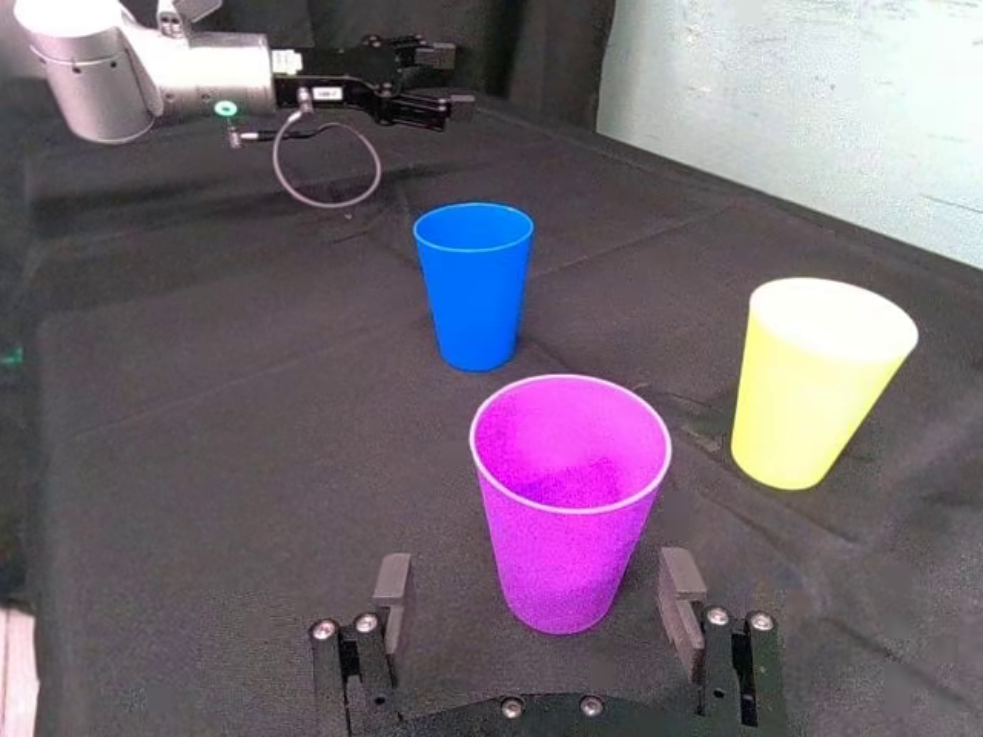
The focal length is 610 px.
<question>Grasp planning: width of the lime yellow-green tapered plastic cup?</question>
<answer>0.057 m</answer>
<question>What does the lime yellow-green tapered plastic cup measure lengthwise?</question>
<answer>0.094 m</answer>
